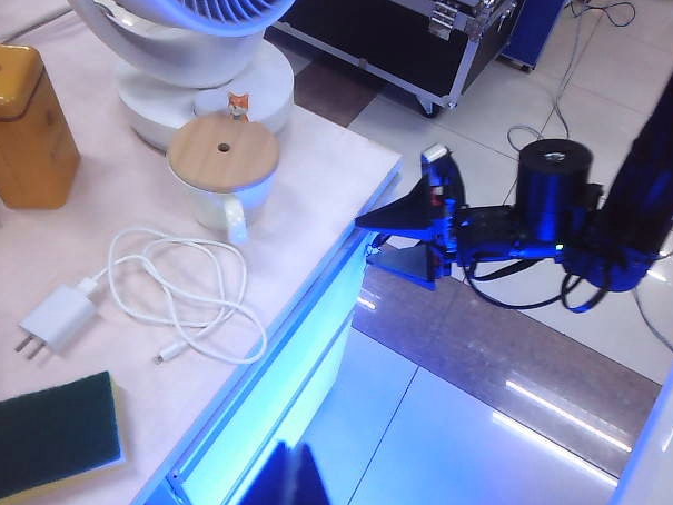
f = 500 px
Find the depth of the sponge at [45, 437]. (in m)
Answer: Approx. 0.365 m.
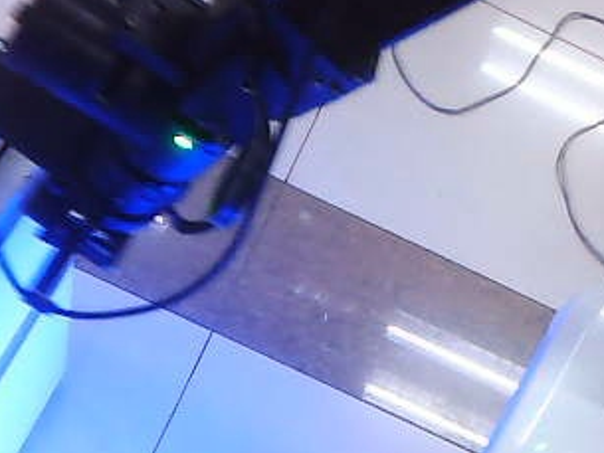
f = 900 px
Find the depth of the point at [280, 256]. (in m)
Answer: Approx. 1.415 m.
